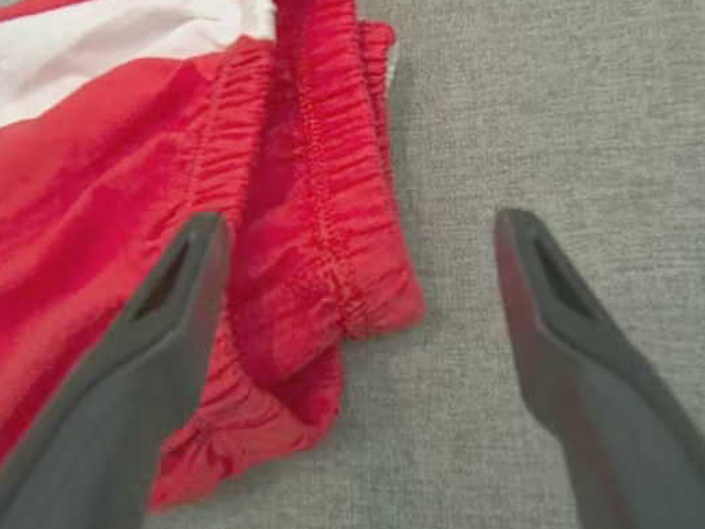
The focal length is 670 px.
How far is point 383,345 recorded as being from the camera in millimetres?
163

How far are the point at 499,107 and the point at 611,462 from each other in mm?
111

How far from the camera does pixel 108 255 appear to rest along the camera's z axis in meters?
0.175

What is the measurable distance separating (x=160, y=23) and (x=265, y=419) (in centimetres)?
10.5

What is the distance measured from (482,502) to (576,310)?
0.076m

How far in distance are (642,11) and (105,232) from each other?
0.482 ft

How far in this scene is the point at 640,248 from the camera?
0.150 m

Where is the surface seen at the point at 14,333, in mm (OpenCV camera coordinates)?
(-93, 19, 185)

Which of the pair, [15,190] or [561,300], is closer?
[561,300]

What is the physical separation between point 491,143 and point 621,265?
1.61 inches

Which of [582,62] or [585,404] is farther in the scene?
[582,62]

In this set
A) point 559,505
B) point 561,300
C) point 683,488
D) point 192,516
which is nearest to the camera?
point 683,488

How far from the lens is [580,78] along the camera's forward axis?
0.529 ft

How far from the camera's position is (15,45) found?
0.192 metres

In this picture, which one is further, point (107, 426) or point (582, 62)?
point (582, 62)

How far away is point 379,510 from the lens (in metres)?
0.159

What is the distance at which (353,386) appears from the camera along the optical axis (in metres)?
0.164

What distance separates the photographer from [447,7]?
176 millimetres

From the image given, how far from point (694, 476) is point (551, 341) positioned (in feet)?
0.071

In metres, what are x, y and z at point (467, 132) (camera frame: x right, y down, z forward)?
(0.029, -0.033, 0.167)

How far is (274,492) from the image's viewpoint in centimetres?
16.6

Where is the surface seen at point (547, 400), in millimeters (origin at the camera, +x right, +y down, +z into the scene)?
(24, 17, 88)

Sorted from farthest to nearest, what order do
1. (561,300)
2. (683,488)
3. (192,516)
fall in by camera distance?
(192,516) > (561,300) > (683,488)
